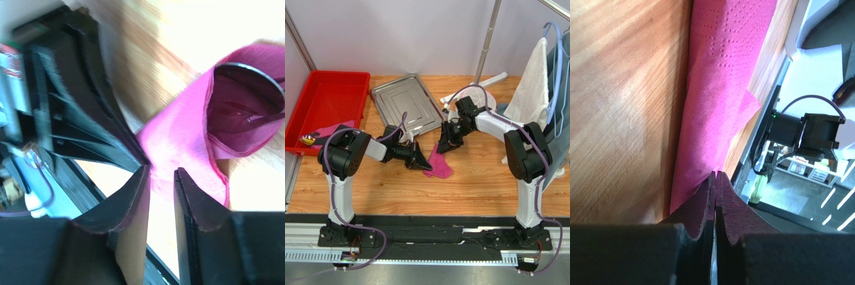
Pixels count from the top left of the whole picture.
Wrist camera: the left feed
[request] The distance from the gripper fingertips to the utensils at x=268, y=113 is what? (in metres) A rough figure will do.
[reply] ~0.07 metres
